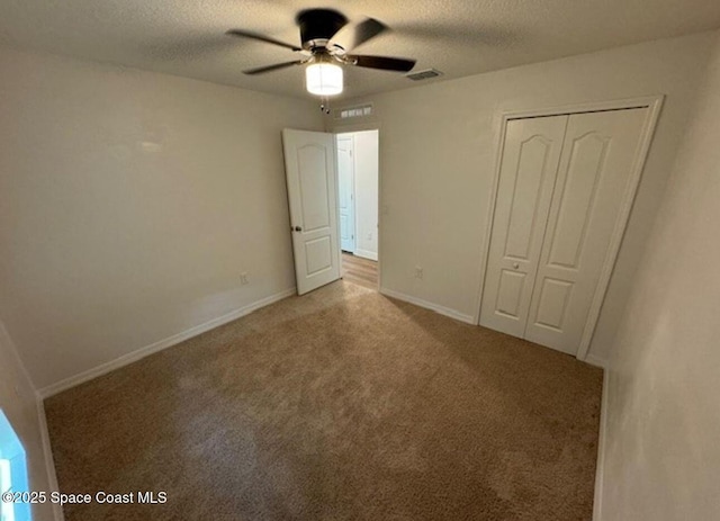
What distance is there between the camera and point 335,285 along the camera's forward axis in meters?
4.04

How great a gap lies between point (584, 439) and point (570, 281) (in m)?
1.17

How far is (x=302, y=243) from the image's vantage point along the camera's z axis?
11.7 ft

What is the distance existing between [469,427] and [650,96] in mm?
2380

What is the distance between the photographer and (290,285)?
3.71 m

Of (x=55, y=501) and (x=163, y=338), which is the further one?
(x=163, y=338)

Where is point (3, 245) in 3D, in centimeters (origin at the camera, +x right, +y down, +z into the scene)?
(-226, -9, 186)

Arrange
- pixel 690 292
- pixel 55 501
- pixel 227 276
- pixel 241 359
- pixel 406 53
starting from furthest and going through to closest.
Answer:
pixel 227 276 > pixel 241 359 > pixel 406 53 > pixel 55 501 > pixel 690 292

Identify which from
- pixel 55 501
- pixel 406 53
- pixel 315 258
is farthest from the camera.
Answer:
pixel 315 258

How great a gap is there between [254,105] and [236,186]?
826 mm

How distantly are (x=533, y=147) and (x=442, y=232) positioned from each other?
1060 mm

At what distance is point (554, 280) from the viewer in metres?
2.47

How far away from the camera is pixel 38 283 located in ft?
6.60

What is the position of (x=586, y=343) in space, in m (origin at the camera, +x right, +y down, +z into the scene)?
(1.86, 0.68, 2.39)

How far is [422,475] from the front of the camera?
1563mm

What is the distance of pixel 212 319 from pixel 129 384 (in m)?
0.88

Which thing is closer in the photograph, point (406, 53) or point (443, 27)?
point (443, 27)

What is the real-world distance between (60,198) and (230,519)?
228 centimetres

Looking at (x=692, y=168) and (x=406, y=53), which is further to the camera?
(x=406, y=53)

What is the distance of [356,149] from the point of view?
4.89 metres

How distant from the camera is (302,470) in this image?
1.59m

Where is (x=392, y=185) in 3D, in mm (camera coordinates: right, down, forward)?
(357, -838, 3252)

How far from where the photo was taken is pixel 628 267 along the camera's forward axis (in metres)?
2.13
